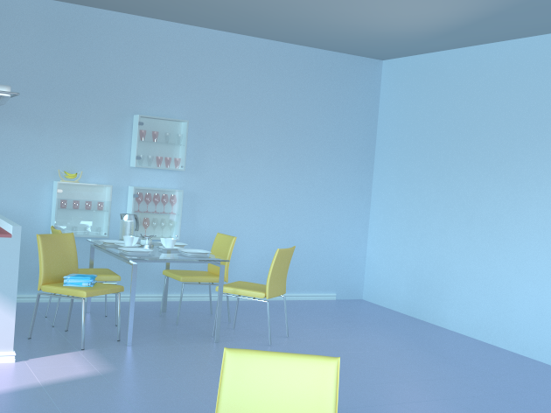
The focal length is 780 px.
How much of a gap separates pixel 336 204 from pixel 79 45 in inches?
114

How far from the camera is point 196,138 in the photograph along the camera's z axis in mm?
7156

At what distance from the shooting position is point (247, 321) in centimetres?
642

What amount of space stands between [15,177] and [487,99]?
13.0 feet

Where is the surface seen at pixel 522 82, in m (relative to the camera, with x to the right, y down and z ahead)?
(1.98, -0.99, 6.11)

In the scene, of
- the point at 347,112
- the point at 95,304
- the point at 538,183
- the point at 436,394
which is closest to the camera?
the point at 436,394

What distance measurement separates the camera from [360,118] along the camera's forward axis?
7.93 m

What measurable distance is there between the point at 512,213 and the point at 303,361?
13.7 ft

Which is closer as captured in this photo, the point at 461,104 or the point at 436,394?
the point at 436,394

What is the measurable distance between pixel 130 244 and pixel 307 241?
235 centimetres

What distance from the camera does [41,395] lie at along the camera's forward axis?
13.3ft

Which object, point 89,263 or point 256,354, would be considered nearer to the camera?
point 256,354

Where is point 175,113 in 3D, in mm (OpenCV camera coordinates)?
(-894, -836, 7051)

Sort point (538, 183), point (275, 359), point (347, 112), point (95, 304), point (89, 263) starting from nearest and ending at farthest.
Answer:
point (275, 359)
point (538, 183)
point (89, 263)
point (95, 304)
point (347, 112)

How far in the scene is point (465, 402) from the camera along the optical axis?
14.5 feet

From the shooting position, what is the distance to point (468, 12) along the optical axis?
5.51 metres

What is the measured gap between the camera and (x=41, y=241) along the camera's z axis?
5.26 meters

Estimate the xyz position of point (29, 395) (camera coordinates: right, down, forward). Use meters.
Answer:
(-1.24, 0.96, 4.02)

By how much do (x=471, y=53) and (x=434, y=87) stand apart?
526 millimetres

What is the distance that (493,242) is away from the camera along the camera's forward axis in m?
6.22

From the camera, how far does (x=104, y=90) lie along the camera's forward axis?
6.76m

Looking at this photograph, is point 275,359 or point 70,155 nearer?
point 275,359

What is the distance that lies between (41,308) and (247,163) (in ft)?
7.47
